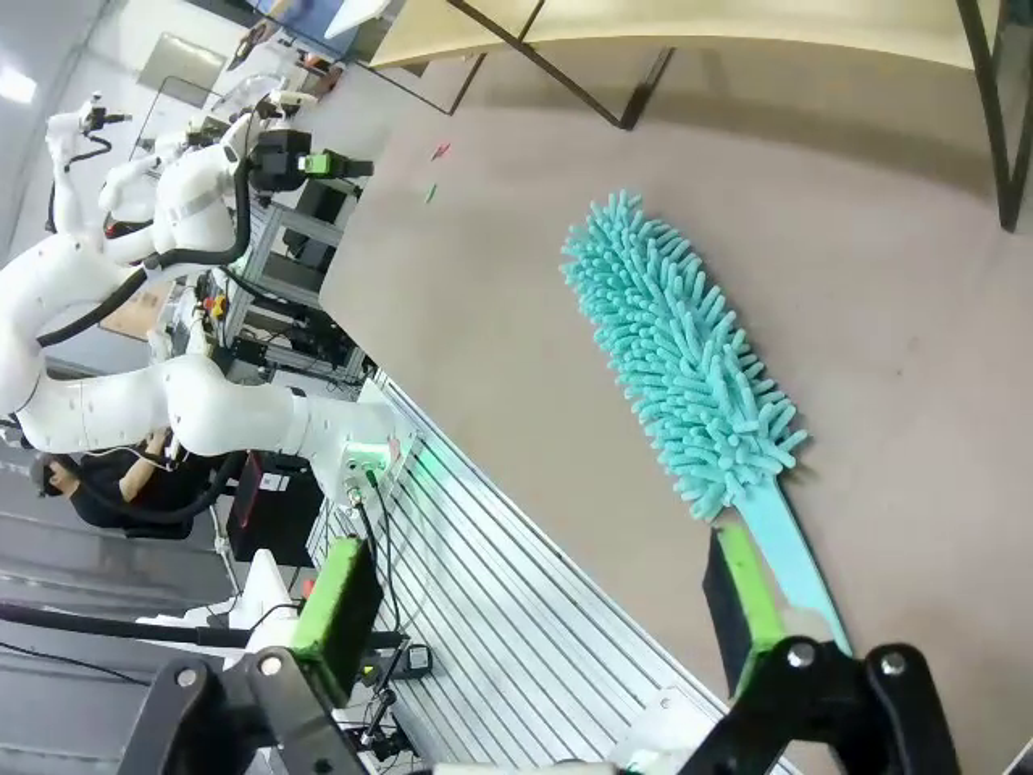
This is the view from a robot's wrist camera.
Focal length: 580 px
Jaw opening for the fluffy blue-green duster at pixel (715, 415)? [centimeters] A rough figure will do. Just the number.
11
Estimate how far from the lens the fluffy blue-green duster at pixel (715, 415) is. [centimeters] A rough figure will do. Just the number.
40
